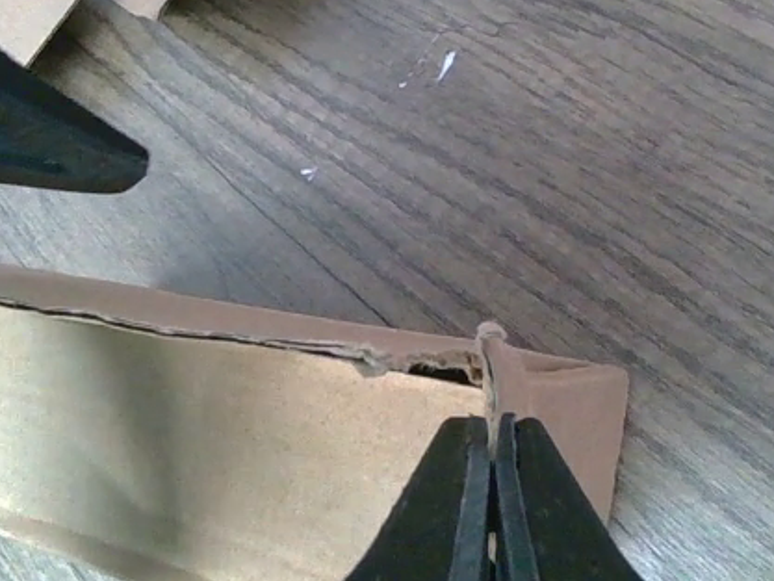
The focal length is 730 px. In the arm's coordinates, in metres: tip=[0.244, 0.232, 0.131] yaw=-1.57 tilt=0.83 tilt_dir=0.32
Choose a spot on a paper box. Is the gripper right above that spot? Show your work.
Paper box: pixel (212, 450)
Where the gripper would land: (491, 460)
Offset right in the picture ≈ -0.064 m
Offset up in the picture ≈ 0.001 m
Picture right, in the arm's axes = (cos(yaw), sin(yaw)) = (cos(-1.57), sin(-1.57)) = (0.001, -1.000)
Picture up, in the arm's axes = (-sin(yaw), cos(yaw)) = (1.000, 0.001)
Move = offset right × picture right + offset up × picture up = -0.064 × (0.001, -1.000) + 0.001 × (1.000, 0.001) = (0.001, 0.064) m
Goal = tip + move = (0.244, 0.232) + (0.001, 0.064) = (0.245, 0.296) m
Distance to move = √(0.001² + 0.064²) = 0.064 m
Lined up (within 0.02 m)? 0.064 ≥ 0.02, so no
